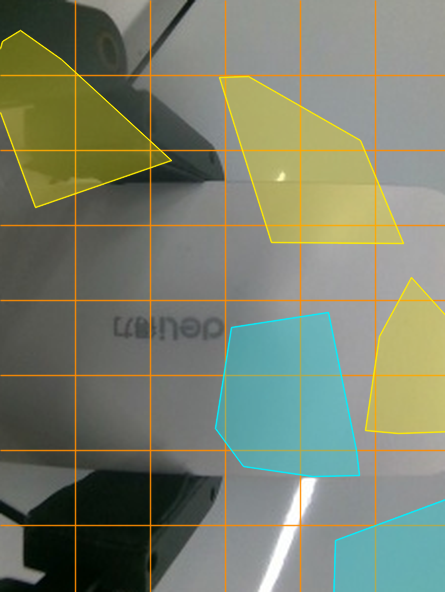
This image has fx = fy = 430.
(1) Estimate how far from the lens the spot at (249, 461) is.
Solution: The spot at (249, 461) is at a depth of 9 cm.
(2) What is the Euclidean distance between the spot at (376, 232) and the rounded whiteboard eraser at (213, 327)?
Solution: The 3D distance between the spot at (376, 232) and the rounded whiteboard eraser at (213, 327) comes to 4 cm.
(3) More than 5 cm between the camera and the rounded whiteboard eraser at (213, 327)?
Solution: Yes
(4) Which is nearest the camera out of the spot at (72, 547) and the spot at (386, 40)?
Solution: Between the spot at (72, 547) and the spot at (386, 40), the one that comes first in depth is the spot at (72, 547).
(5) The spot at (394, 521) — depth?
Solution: The camera is separated from the spot at (394, 521) by 13 cm.
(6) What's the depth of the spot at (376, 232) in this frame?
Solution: Looking through the camera, the spot at (376, 232) is about 9 cm away.
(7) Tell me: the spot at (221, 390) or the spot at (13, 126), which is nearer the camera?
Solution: Looking at the spot at (221, 390) and the spot at (13, 126), the camera sits closer to the spot at (221, 390).
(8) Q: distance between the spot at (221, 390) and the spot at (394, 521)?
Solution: The distance separating the spot at (221, 390) and the spot at (394, 521) is roughly 9 cm.
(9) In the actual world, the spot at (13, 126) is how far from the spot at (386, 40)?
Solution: A string stretched from the spot at (13, 126) to the spot at (386, 40) would measure 16 cm.
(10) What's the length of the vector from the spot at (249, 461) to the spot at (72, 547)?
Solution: The direct distance between the spot at (249, 461) and the spot at (72, 547) works out to 3 cm.
